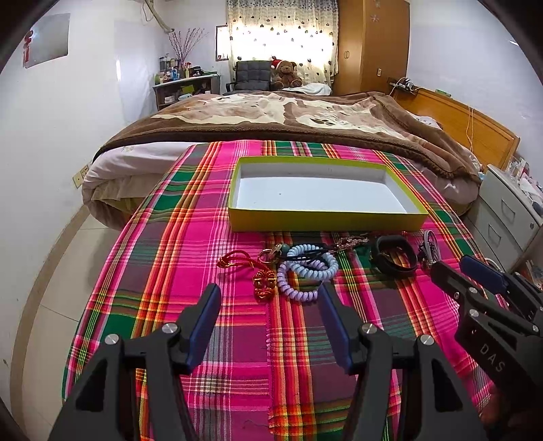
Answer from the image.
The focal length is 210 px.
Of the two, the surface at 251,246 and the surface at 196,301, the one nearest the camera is the surface at 196,301.
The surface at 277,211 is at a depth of 23 centimeters.
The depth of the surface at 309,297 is 18 centimeters.
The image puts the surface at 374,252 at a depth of 21 centimeters.
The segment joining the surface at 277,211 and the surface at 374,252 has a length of 12 centimeters.
